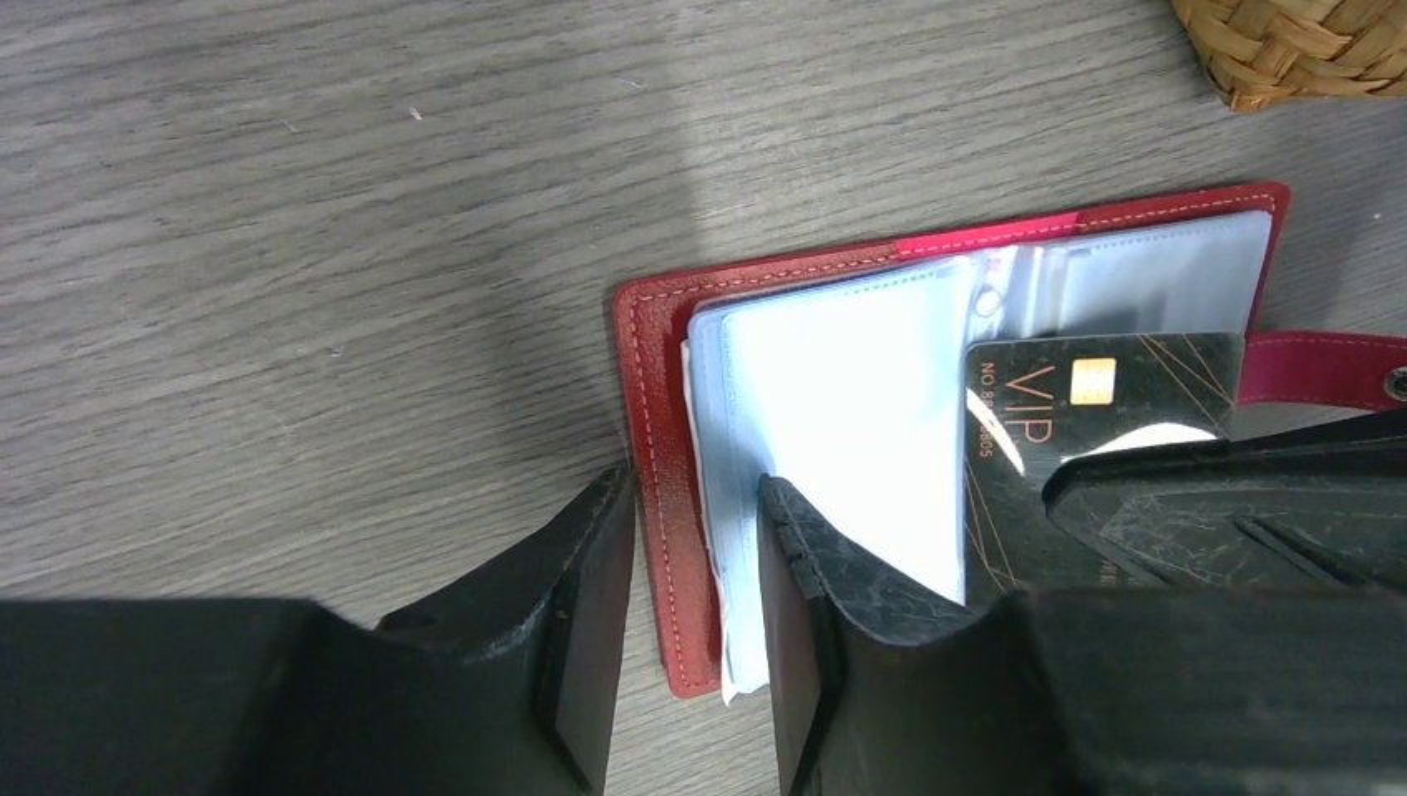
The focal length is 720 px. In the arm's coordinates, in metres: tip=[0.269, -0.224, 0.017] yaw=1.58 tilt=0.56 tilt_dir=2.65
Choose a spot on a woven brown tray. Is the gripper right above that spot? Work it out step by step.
Woven brown tray: at (1281, 48)
Going straight down, the gripper lands at: (682, 479)
Offset right in the picture: about 0.104 m
Offset up in the picture: about 0.084 m
Picture right, in the arm's axes = (cos(yaw), sin(yaw)) = (cos(1.58), sin(1.58)) = (-0.009, 1.000)
Picture up, in the arm's axes = (-sin(yaw), cos(yaw)) = (-1.000, -0.009)
Move = offset right * picture right + offset up * picture up = 0.104 * (-0.009, 1.000) + 0.084 * (-1.000, -0.009) = (-0.085, 0.103) m
New position = tip + move = (0.269, -0.224) + (-0.085, 0.103) = (0.184, -0.121) m
Distance to move = sqrt((-0.085)^2 + 0.103^2) = 0.134 m
Lined up (within 0.02 m)? 0.134 >= 0.02, so no
